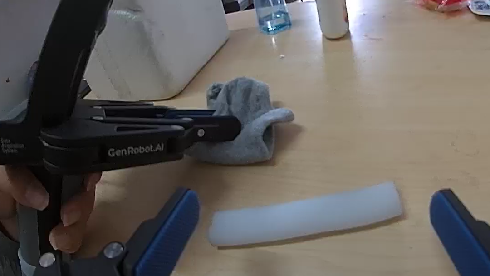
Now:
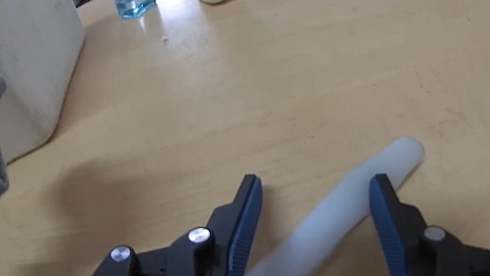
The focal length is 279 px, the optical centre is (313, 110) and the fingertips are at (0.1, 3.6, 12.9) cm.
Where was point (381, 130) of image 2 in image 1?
[388, 169]
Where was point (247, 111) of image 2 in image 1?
[304, 122]
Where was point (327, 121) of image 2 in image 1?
[354, 147]
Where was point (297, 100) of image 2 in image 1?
[344, 126]
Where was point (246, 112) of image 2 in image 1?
[304, 123]
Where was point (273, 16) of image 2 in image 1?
[368, 58]
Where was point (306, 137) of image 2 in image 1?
[330, 153]
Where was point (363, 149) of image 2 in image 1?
[363, 178]
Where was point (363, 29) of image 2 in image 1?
[435, 84]
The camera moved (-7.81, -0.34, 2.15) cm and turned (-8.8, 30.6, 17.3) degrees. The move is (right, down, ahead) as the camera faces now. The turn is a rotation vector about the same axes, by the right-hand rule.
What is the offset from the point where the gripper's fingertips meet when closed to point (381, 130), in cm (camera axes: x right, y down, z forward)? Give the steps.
In image 1: (388, 169)
Lens distortion: small
With the camera's turn undone = (388, 169) rotated by (8.8, -30.6, -17.3) degrees = (245, 123)
Parallax in x = 245 − 381 = -136 px
Pixels from centre = 245 − 313 = -68 px
Depth = (focal length × move right − pixels from centre × move ahead) ÷ parallax = (279 × (-7.81) − (-68) × 2.15) ÷ (-136) = (-2178.99 − (-146.2)) ÷ (-136) = -2032.79 ÷ (-136) = 14.9 cm
Right of the camera = (x − centre x) × depth ÷ focal length = (381 − 313) × 14.9 ÷ 279 = 3.6 cm
Down from the camera = (y − centre y) × depth ÷ focal length = (130 − 110) × 14.9 ÷ 279 = 1.1 cm
From the fingertips = (right, down, depth) − fingertips = (3.6, 1.1, 14.9) − (0.1, 3.6, 12.9) = (3.5, -2.5, 2.0) cm
Between the fingers? no
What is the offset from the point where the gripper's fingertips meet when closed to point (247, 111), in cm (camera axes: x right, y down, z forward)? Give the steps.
In image 1: (304, 122)
Lens distortion: small
With the camera's turn undone = (304, 122) rotated by (8.8, -30.6, -17.3) degrees = (135, 105)
Parallax in x = 135 − 247 = -112 px
Pixels from centre = 135 − 313 = -178 px
Depth = (focal length × move right − pixels from centre × move ahead) ÷ parallax = (279 × (-7.81) − (-178) × 2.15) ÷ (-112) = (-2178.99 − (-382.7)) ÷ (-112) = -1796.29 ÷ (-112) = 16.0 cm
Right of the camera = (x − centre x) × depth ÷ focal length = (247 − 313) × 16.0 ÷ 279 = -3.8 cm
Down from the camera = (y − centre y) × depth ÷ focal length = (111 − 110) × 16.0 ÷ 279 = 0.1 cm
From the fingertips = (right, down, depth) − fingertips = (-3.8, 0.1, 16.0) − (0.1, 3.6, 12.9) = (-3.9, -3.5, 3.1) cm
Between the fingers? no
